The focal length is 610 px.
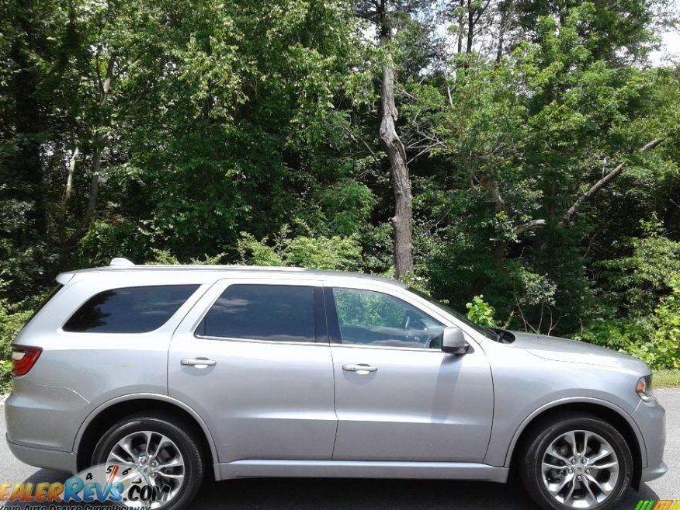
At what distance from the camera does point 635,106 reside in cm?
1701

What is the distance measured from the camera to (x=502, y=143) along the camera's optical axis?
15205 millimetres

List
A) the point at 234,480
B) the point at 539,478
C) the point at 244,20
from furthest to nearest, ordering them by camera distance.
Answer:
1. the point at 244,20
2. the point at 234,480
3. the point at 539,478

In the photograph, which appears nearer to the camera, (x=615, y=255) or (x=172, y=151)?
(x=172, y=151)

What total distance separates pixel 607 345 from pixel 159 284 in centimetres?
1485

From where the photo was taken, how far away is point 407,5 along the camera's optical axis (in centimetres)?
2126

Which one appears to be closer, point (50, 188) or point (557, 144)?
point (557, 144)

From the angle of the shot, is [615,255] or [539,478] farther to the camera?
[615,255]

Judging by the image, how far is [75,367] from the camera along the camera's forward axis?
173 inches

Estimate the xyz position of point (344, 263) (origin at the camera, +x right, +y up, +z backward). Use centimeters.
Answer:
(10, -20, -1424)

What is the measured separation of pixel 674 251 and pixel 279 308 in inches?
649

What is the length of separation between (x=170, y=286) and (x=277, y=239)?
9839 millimetres

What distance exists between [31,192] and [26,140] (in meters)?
1.55

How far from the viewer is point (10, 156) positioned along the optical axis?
54.6 ft

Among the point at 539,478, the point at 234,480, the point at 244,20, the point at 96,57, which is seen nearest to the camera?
the point at 539,478

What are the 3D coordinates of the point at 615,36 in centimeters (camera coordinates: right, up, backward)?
(801, 637, -1777)

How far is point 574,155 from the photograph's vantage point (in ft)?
51.2

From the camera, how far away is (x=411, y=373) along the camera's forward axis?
4388 millimetres

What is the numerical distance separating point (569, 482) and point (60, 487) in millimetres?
3870

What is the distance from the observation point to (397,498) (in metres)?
4.79

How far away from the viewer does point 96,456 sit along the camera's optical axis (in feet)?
14.1

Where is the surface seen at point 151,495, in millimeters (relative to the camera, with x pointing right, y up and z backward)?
(-1339, -1712, -4334)

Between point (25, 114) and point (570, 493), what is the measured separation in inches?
720
